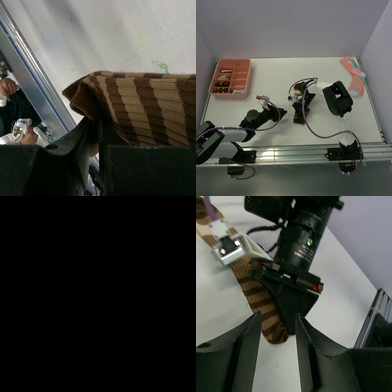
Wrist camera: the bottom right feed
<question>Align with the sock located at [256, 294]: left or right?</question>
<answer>Left</answer>
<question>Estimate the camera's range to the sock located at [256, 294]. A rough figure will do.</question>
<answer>Approximately 28 cm</answer>
